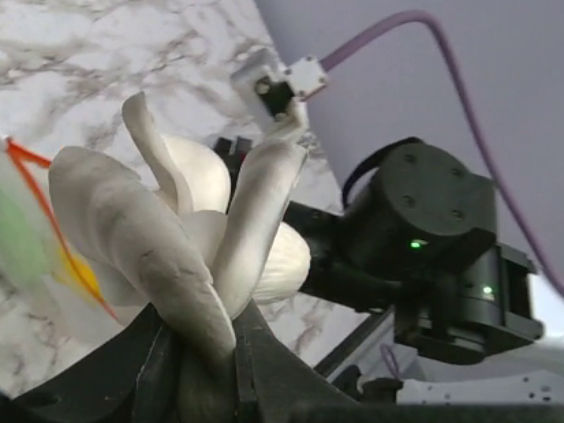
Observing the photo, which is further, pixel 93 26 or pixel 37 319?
pixel 93 26

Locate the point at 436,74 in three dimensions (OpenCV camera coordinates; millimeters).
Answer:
(227, -203, 833)

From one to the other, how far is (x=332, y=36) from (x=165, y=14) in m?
0.283

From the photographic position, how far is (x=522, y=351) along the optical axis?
1.224ft

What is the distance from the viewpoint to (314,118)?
0.962 m

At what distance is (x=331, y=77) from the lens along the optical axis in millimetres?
921

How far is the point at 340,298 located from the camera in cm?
34.8

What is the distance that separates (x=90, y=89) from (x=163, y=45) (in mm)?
153

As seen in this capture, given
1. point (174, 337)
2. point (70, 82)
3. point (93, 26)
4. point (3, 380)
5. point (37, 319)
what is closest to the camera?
point (174, 337)

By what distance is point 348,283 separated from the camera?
338mm

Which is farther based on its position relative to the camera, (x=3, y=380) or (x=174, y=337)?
(x=3, y=380)

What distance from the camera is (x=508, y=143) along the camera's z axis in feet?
2.643

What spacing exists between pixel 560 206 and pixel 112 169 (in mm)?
792

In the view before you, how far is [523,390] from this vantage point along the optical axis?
0.546m

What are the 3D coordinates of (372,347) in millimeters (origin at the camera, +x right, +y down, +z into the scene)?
(144, 221, 877)

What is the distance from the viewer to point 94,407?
6.7 cm

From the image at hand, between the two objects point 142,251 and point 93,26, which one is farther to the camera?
point 93,26

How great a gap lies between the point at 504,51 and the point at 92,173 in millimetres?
765

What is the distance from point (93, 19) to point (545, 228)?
2.266 ft

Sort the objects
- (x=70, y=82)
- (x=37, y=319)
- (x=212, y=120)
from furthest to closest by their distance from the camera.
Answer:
1. (x=212, y=120)
2. (x=70, y=82)
3. (x=37, y=319)

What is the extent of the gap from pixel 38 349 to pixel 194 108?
1.302ft

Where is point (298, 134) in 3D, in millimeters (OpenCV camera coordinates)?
(8, -43, 307)

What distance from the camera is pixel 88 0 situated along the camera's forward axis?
0.674 metres
